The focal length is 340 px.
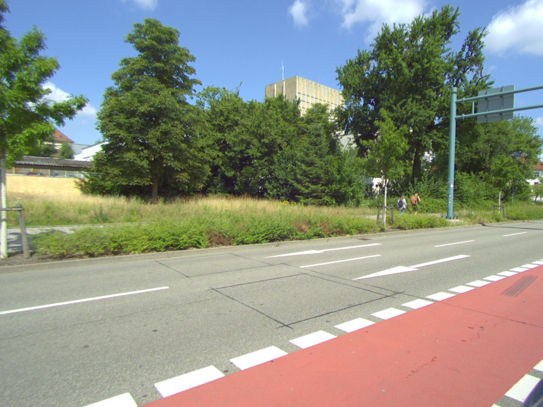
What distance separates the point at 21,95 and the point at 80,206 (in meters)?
8.74

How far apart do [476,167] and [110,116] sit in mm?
40485

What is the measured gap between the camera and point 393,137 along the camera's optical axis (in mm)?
15097

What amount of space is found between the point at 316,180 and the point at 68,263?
2160 centimetres

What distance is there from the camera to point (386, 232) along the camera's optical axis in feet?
47.6

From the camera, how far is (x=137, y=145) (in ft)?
76.6

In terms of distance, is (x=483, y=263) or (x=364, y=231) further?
(x=364, y=231)

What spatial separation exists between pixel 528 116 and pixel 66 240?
63.6 metres

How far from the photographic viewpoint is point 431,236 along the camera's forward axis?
13990mm

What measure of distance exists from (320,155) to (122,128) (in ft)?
49.2

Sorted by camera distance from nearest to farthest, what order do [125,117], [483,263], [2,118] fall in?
[2,118] → [483,263] → [125,117]

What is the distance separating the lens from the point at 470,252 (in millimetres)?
9655

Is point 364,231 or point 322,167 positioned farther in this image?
point 322,167

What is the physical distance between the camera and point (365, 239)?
12823 mm

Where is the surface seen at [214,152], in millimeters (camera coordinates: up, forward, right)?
(4008, 27844, -4618)

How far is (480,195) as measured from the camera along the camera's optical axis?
35.6 meters

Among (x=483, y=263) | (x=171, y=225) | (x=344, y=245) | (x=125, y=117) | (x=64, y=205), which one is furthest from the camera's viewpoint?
(x=125, y=117)

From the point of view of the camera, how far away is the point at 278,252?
963cm

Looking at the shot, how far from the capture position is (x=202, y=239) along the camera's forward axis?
9.88m

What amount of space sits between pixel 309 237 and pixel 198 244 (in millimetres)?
4206

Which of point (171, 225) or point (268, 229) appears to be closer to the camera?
point (171, 225)

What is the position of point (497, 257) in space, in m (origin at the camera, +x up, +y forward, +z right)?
(-1.38, 8.77, 5.96)

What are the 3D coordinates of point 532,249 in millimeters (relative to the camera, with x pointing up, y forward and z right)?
(-1361, 10103, 7952)
